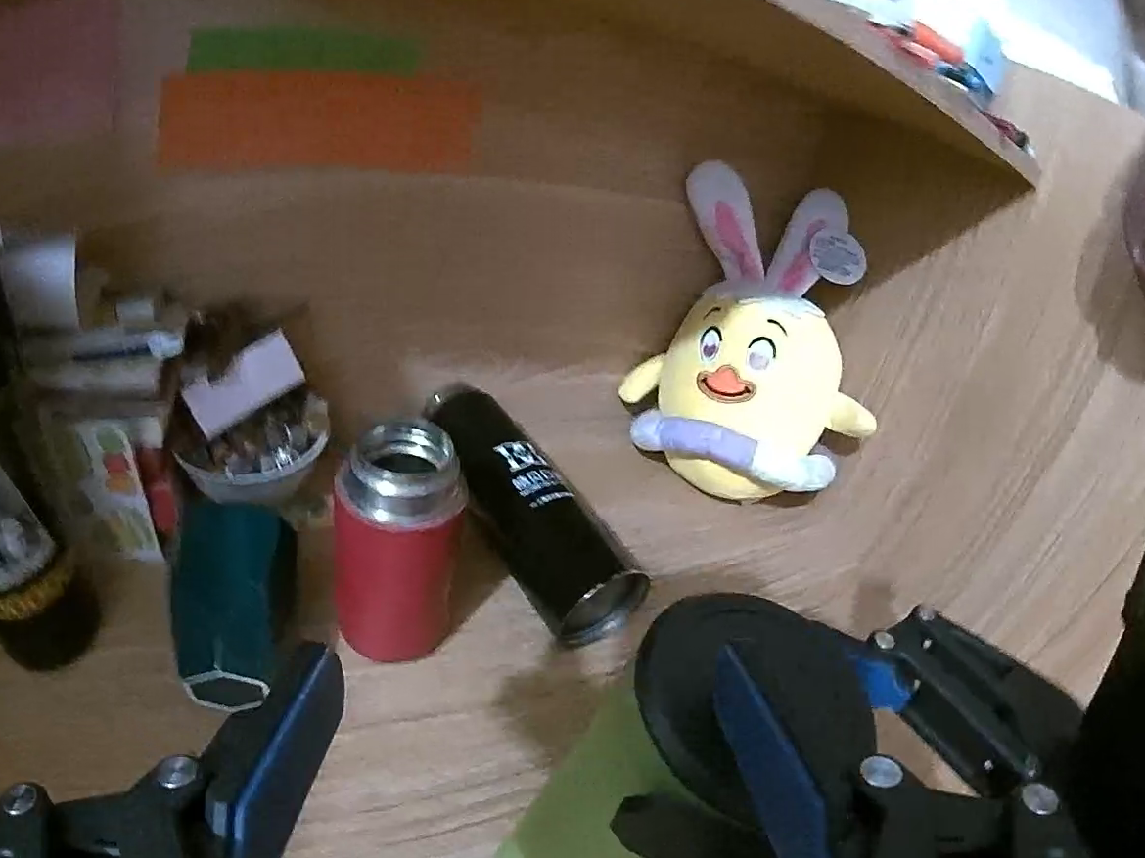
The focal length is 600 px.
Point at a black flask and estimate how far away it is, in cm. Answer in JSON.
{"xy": [541, 519], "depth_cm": 34.8}
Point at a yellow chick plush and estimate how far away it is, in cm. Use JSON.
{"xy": [753, 410], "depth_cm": 43.1}
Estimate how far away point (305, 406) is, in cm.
37.9
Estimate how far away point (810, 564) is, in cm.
46.4
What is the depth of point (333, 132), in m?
0.314
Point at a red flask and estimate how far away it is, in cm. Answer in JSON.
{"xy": [394, 565], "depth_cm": 26.4}
